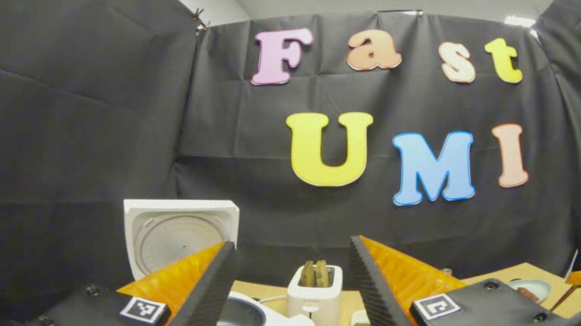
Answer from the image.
As far as I can tell, point (x=242, y=107) is 108.8 centimetres from the camera.
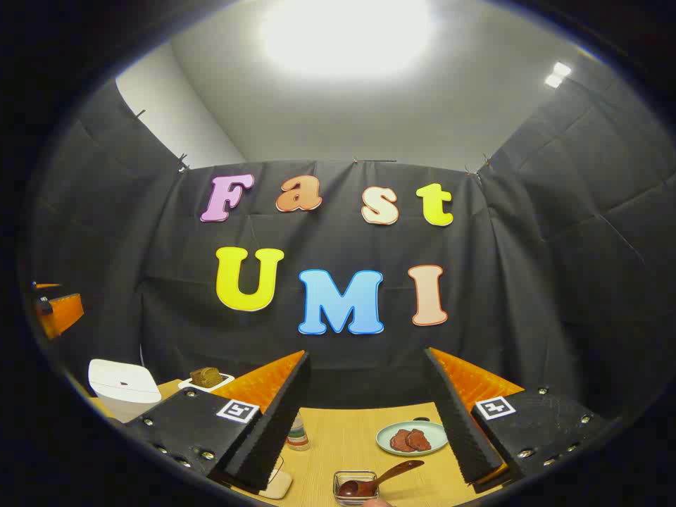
As far as I can tell, point (x=179, y=264) is 97.4 centimetres from the camera.
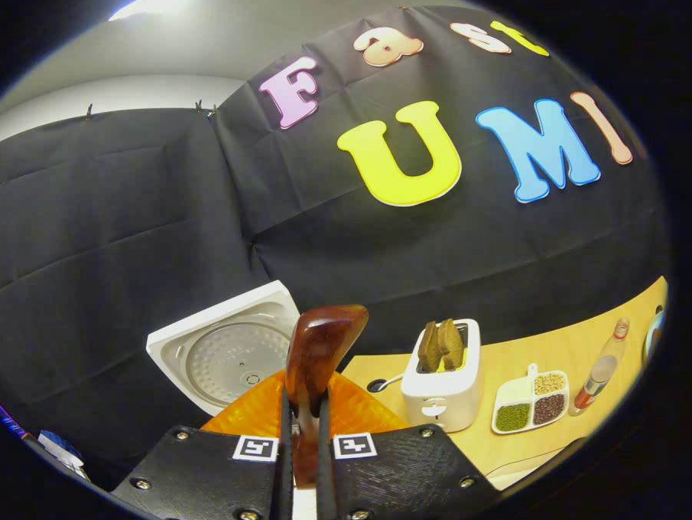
As far as I can tell, point (x=185, y=114) is 90.3 centimetres from the camera.
